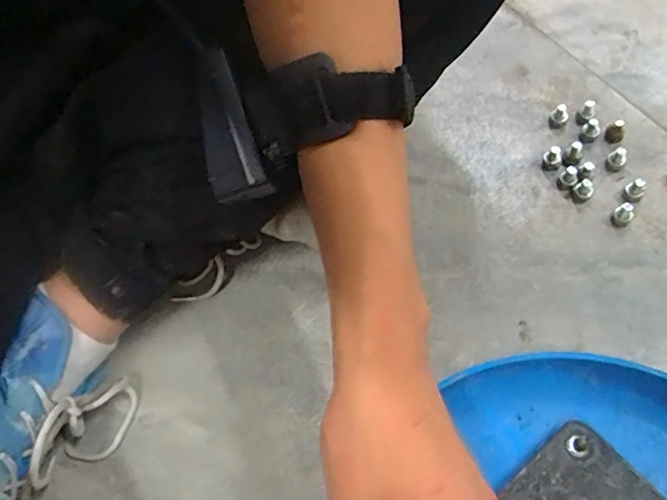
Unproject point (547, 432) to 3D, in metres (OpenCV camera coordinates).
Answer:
(0.130, 0.111, 0.309)

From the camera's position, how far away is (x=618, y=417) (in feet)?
0.980

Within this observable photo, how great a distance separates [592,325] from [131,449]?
1.020 ft

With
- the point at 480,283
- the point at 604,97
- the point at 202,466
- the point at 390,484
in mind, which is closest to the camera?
the point at 390,484

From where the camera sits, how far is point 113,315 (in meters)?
0.328

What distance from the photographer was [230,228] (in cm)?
31.7

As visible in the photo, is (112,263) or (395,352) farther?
(112,263)

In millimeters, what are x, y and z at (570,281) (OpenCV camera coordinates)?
(166, 22, 357)

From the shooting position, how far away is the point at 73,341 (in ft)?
1.045

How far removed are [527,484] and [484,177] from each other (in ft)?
0.752

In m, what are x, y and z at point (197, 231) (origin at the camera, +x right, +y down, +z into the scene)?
(-0.080, -0.011, 0.316)

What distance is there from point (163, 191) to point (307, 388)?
0.152 metres

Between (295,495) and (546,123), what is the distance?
0.342 metres

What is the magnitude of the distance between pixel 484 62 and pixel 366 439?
1.235ft

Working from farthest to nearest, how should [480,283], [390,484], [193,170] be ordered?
[480,283], [193,170], [390,484]

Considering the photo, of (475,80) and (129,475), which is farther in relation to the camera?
(475,80)

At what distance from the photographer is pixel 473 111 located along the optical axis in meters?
0.447

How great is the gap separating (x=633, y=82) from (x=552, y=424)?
31.0 centimetres

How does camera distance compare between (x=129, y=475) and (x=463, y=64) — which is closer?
(x=129, y=475)

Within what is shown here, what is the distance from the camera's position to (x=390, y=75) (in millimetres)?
232

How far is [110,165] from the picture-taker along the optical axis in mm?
303

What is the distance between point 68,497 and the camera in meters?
0.337

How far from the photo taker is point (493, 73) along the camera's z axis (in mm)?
462
